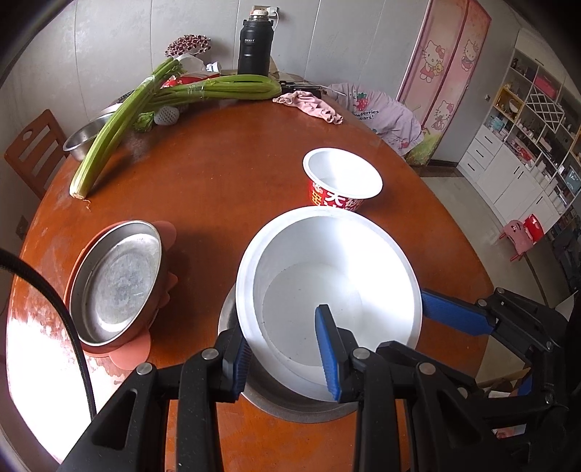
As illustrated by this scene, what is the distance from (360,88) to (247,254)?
127.5 cm

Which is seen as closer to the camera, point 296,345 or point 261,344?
point 261,344

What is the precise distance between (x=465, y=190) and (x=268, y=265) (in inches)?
118.19

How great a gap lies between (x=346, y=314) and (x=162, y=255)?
155mm

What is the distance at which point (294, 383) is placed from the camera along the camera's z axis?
3.39 inches

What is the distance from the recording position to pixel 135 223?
0.196 metres

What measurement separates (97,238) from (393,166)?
52.6cm

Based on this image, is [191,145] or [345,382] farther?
[191,145]

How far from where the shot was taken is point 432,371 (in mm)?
61

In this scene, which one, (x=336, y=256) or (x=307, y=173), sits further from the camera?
(x=307, y=173)

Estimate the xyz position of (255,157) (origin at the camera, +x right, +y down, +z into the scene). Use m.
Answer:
(-0.056, -0.164, 0.352)

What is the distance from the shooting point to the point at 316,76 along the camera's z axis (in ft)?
3.126

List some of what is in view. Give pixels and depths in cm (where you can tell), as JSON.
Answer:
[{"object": "pink cloth", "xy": [309, 105], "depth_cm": 48.2}, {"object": "wooden chair", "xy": [31, 153]}, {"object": "steel plate", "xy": [291, 403], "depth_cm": 13.8}, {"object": "large white bowl", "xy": [338, 283], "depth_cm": 15.5}, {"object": "steel bowl", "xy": [85, 136]}, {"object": "orange plate", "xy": [133, 353], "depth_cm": 13.9}]

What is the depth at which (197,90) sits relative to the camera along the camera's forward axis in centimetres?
39.0

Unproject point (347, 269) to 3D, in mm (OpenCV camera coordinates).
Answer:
(43, 12, 156)

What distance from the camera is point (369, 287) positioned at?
0.482ft

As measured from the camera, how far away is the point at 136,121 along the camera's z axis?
37.0cm

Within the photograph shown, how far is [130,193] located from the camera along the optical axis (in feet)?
0.913
